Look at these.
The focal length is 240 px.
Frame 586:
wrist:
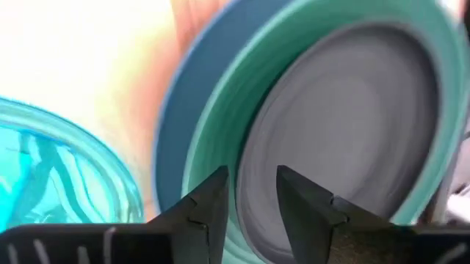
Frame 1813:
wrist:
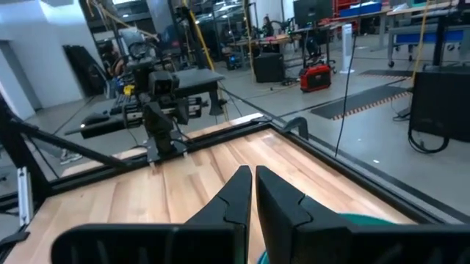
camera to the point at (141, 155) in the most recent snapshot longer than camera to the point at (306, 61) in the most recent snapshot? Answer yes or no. No
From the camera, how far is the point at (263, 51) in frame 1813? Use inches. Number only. 193
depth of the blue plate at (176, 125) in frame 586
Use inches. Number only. 5
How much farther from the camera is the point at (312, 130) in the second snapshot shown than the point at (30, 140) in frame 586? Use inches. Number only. 96
